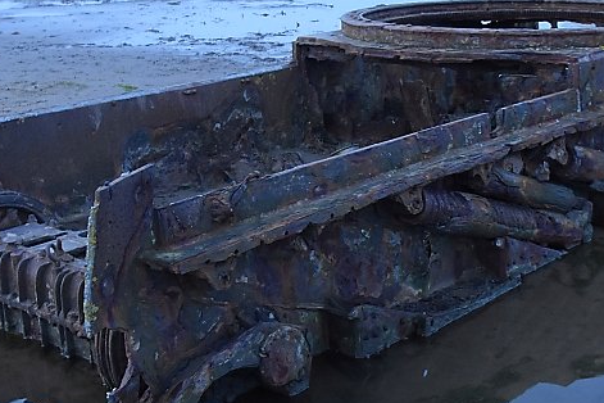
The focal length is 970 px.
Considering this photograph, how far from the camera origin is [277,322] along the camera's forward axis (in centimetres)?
394

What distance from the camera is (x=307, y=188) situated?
3911mm

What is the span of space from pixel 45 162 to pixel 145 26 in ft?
40.2

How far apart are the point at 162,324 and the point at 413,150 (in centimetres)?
147

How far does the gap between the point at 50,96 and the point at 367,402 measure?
715 cm

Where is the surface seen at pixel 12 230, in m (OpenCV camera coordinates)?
(-1.36, 0.13, 4.83)

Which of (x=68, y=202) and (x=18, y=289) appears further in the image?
(x=68, y=202)

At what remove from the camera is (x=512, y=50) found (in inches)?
237

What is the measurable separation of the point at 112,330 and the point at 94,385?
0.80 meters

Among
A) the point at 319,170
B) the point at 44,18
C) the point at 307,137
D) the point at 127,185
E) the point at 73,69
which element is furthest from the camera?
the point at 44,18

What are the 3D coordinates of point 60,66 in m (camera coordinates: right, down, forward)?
(-3.00, -1.71, 12.65)

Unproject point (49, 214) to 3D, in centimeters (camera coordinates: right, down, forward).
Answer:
(-131, 7, 531)

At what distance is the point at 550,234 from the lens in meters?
5.32

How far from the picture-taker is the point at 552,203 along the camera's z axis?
211 inches

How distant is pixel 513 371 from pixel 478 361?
0.18 metres

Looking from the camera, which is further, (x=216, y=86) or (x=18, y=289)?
(x=216, y=86)

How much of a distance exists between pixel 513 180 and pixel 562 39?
184 centimetres

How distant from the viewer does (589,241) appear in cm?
579

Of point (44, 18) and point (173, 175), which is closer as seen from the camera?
point (173, 175)

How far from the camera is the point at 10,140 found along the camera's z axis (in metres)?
5.23

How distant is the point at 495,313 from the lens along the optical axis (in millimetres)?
4836

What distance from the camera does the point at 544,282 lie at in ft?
17.1

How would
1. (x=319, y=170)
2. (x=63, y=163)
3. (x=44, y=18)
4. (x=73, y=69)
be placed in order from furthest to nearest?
(x=44, y=18) → (x=73, y=69) → (x=63, y=163) → (x=319, y=170)
